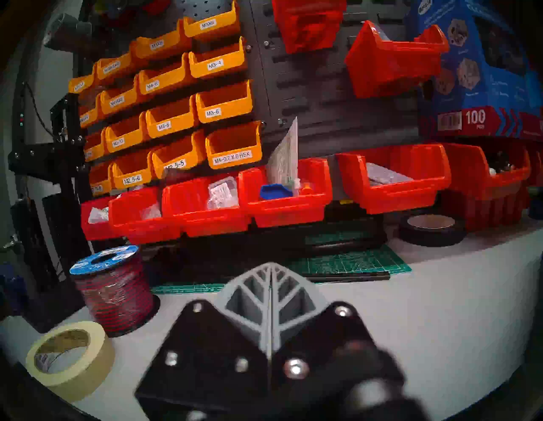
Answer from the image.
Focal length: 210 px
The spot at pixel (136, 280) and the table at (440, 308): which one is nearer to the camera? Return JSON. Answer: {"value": "table at (440, 308)"}
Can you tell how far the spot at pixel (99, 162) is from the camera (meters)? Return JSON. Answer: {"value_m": 0.388}
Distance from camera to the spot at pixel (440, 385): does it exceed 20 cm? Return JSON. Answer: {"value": false}
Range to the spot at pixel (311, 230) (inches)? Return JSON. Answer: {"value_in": 17.4}
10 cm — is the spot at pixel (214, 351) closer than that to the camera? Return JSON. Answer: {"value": true}
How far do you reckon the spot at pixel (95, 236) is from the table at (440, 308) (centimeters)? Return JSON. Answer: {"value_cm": 48.2}
